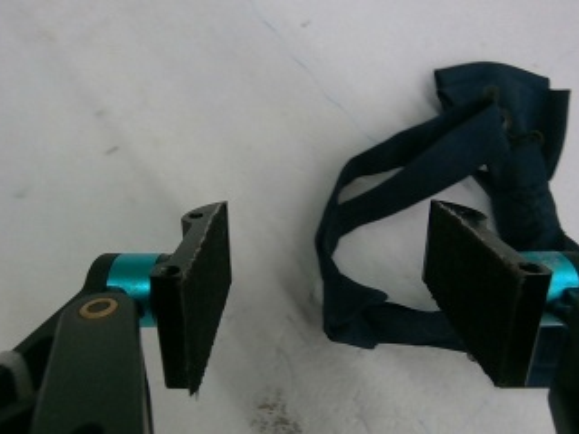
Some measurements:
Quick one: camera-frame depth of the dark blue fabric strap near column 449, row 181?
12.8 cm.

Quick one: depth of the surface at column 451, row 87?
14.9 cm.

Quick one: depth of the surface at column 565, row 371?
6.6 cm.

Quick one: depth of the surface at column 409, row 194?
12.7 cm.

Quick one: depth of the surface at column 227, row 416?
12.5 cm.

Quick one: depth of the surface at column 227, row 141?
14.3 cm.

